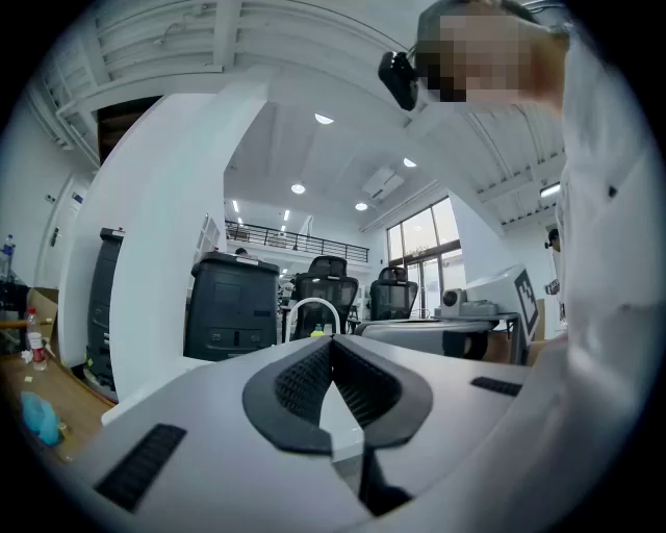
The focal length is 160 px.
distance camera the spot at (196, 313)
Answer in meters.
The camera is 0.668 meters from the spot at (196, 313).

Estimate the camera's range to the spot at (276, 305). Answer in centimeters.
That's 98.5 centimeters.

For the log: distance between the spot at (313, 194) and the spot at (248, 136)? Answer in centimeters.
Approximately 321.6 centimeters.

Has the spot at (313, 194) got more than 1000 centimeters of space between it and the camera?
No.

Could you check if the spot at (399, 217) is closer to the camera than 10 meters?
Yes.

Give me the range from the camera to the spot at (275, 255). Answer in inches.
240.8 inches.

